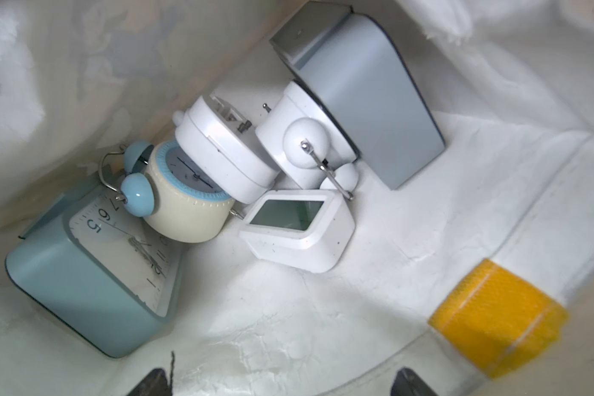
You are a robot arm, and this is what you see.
**Horizontal direction for moving the blue square alarm clock located at <88, 278> to the white round clock located at <226, 148>? (left/right)**
Right

**If the gripper moves to the left, does it get farther from the cream twin-bell alarm clock located at <182, 208>? Answer yes or no.**
No

**In the picture, would the blue square alarm clock located at <88, 278> be moved right or left to get to the grey wedge-shaped case located at <365, 104>?**
Right

**Straight-line from the fingertips, is the white twin-bell clock located at <301, 148> further than 20 cm away? Answer yes or no.**
No

